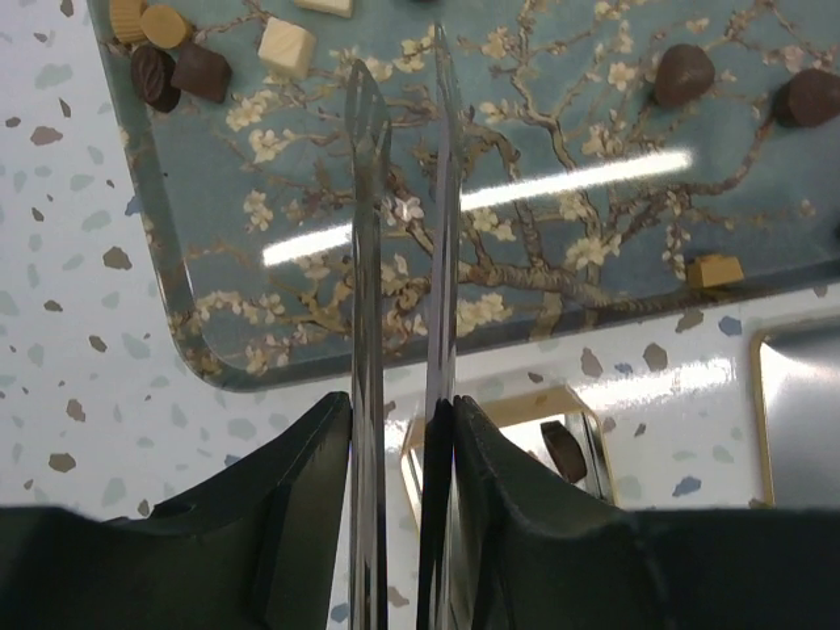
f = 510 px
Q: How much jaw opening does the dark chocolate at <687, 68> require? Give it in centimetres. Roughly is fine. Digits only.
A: 3
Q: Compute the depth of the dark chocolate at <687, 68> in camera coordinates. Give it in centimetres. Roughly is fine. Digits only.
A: 27
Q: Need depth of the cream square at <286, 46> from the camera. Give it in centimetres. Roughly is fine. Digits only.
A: 29
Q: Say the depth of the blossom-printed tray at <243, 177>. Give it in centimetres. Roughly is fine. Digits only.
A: 32
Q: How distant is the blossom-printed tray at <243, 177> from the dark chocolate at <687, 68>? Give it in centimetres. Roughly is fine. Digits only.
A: 26
